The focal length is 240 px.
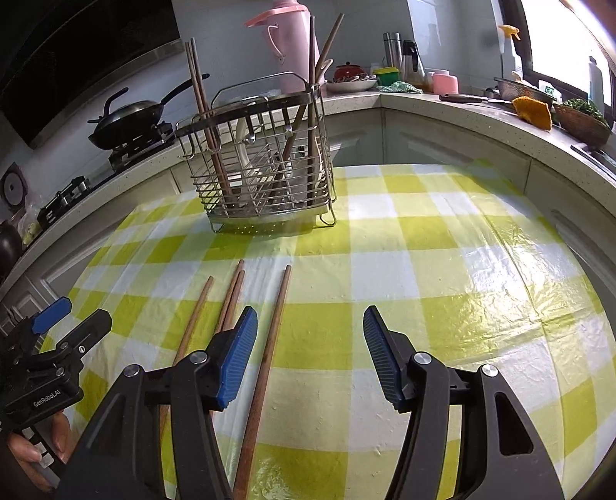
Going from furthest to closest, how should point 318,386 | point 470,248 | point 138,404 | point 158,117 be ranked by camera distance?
point 158,117, point 470,248, point 318,386, point 138,404

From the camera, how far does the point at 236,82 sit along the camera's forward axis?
0.831 meters

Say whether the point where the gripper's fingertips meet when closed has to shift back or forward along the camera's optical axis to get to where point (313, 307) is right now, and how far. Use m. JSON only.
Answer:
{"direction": "forward", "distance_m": 0.062}

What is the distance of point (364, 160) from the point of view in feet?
2.175

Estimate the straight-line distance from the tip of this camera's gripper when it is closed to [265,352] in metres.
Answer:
0.060

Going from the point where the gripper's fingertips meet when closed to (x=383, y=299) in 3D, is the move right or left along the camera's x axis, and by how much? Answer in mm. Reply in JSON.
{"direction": "right", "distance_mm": 59}

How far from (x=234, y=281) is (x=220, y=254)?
0.191 ft

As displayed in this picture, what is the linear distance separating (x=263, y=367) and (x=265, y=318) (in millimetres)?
46

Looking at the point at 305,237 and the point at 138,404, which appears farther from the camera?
the point at 305,237

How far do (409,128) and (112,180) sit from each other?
0.776m

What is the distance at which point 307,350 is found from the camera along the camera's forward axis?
6.43 inches

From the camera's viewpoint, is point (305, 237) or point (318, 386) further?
point (305, 237)

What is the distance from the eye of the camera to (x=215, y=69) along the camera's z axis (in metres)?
0.753

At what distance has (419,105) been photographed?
423 millimetres

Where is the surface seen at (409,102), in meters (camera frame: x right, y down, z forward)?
(0.238, -0.360, 0.444)

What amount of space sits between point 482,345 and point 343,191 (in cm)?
26.0

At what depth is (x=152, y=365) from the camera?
0.537 ft

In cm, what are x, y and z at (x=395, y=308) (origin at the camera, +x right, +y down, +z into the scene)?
(6.8, 4.3, 17.6)

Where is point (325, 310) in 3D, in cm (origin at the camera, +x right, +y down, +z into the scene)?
(1.3, 4.5, 18.6)

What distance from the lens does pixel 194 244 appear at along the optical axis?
29.0cm

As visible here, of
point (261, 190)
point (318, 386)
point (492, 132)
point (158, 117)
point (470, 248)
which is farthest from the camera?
point (158, 117)

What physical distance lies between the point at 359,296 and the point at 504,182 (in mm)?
350

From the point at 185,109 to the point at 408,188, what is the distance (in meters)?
1.030

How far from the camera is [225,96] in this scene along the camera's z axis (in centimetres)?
85.3

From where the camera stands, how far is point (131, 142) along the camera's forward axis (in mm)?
541

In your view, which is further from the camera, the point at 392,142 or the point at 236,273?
the point at 392,142

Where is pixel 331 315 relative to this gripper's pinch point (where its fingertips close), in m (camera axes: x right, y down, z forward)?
(0.016, 0.012, 0.053)
